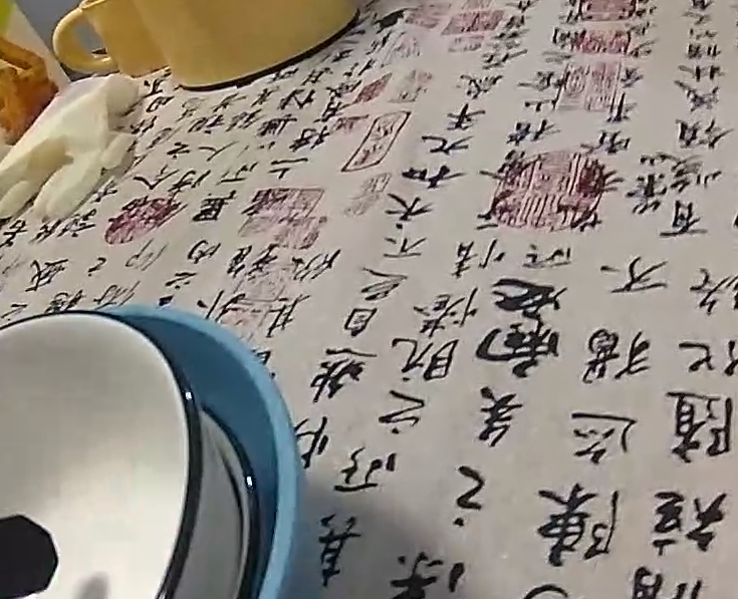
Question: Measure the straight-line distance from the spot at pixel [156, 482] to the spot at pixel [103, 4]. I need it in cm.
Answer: around 53.1 centimeters

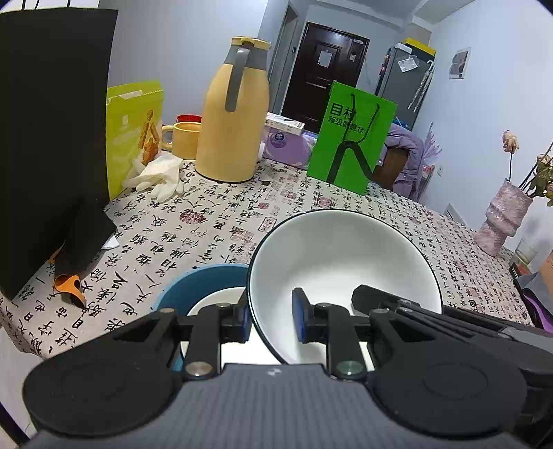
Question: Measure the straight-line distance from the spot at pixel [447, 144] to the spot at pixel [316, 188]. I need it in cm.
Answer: around 188.7 centimeters

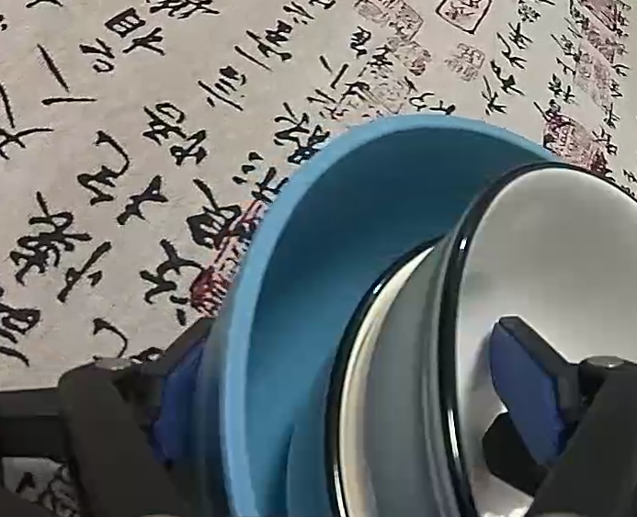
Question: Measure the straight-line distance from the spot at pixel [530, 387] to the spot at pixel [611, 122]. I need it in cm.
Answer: around 31.1 centimeters

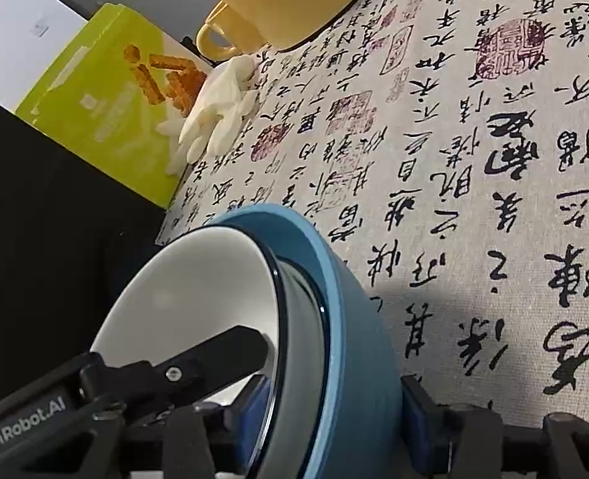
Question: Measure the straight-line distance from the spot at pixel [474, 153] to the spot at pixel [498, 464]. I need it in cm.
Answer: around 16.8 centimeters

